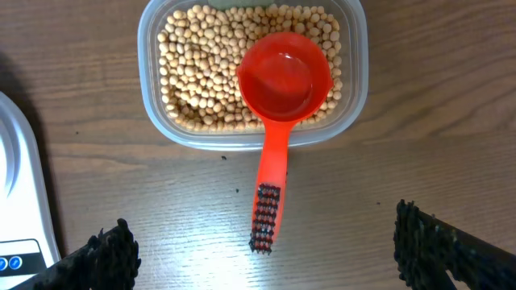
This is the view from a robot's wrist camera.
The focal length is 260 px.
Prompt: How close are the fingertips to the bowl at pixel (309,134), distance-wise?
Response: 11.8cm

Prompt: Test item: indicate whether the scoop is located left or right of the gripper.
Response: right

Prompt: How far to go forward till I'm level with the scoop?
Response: 12.3cm

